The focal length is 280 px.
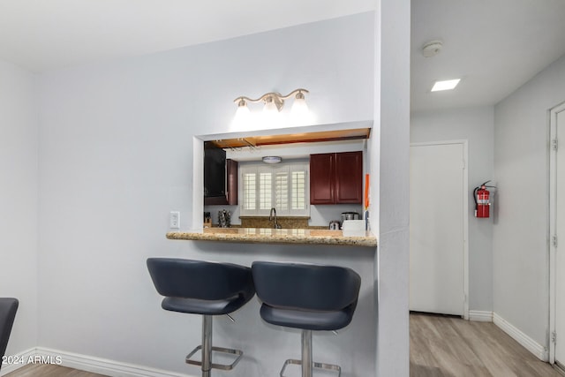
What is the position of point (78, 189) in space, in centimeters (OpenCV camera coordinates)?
(-166, 1, 224)

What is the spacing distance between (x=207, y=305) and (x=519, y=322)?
2.96 metres

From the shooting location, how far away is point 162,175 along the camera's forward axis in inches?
79.8

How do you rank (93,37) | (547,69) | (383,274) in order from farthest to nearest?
(547,69)
(93,37)
(383,274)

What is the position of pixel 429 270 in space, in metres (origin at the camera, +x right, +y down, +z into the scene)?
(1.73, 0.97, 3.24)

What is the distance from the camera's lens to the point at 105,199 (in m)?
2.17

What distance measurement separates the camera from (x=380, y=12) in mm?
1228

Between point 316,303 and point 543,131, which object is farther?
point 543,131

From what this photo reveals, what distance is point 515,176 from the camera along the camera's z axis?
272cm

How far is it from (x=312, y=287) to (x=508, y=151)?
282cm

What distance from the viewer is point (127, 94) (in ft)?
7.00

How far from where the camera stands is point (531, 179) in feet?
8.14

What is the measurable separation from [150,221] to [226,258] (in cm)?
67

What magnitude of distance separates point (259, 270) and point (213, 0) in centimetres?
151

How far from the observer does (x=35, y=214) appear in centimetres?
233

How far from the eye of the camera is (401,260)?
122 cm

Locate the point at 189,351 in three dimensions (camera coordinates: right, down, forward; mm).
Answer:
(-650, 1140, 1924)

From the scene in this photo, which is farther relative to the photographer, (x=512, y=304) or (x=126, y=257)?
(x=512, y=304)

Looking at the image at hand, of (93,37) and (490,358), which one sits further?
(490,358)

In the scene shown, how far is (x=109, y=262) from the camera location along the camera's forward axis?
84.6 inches

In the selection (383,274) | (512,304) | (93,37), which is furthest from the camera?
(512,304)

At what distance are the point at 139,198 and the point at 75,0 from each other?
1249 mm

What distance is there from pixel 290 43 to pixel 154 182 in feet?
4.47
